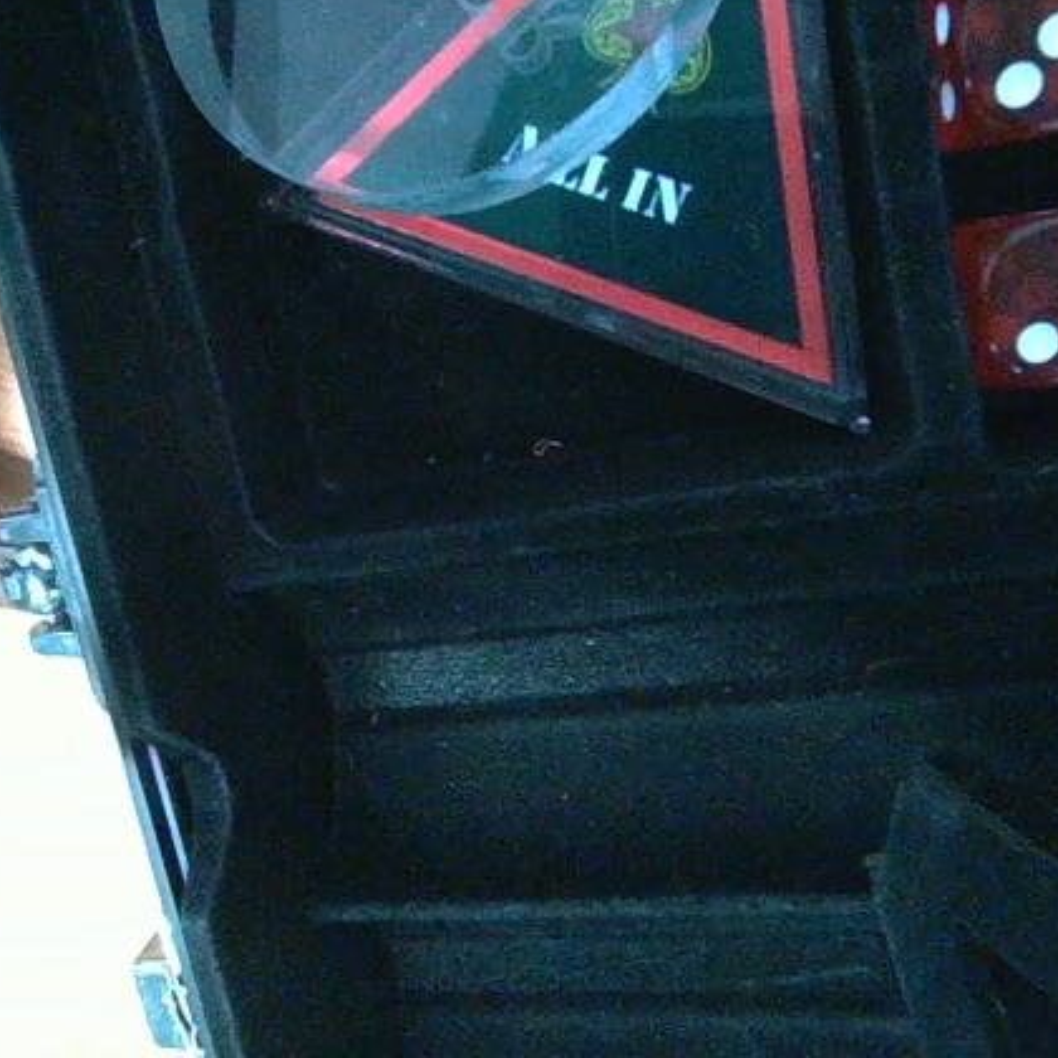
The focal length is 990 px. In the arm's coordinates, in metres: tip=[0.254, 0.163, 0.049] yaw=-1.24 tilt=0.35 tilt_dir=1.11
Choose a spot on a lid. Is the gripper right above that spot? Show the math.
Lid: pixel (379, 11)
Where the gripper would land: (481, 665)
Offset right in the picture ≈ -0.009 m
Offset up in the picture ≈ 0.076 m
Picture right, in the arm's axes = (cos(yaw), sin(yaw)) = (cos(-1.24), sin(-1.24)) = (0.325, -0.946)
Picture up, in the arm's axes = (-sin(yaw), cos(yaw)) = (0.946, 0.325)
Move = offset right × picture right + offset up × picture up = -0.009 × (0.325, -0.946) + 0.076 × (0.946, 0.325) = (0.069, 0.033) m
Goal = tip + move = (0.254, 0.163) + (0.069, 0.033) = (0.323, 0.196) m
Distance to move = √(0.069² + 0.033²) = 0.076 m
Lined up (within 0.02 m)? 0.076 ≥ 0.02, so no
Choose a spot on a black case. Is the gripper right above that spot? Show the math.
Black case: pixel (522, 749)
Where the gripper would land: (481, 665)
Offset right in the picture ≈ 0.006 m
Offset up in the picture ≈ -0.010 m
Picture right, in the arm's axes = (cos(yaw), sin(yaw)) = (cos(-1.24), sin(-1.24)) = (0.325, -0.946)
Picture up, in the arm's axes = (-sin(yaw), cos(yaw)) = (0.946, 0.325)
Move = offset right × picture right + offset up × picture up = 0.006 × (0.325, -0.946) + (-0.010) × (0.946, 0.325) = (-0.008, -0.009) m
Goal = tip + move = (0.254, 0.163) + (-0.008, -0.009) = (0.246, 0.154) m
Distance to move = √((-0.008)² + (-0.009)²) = 0.012 m
Lined up (within 0.02 m)? 0.012 < 0.02, so yes
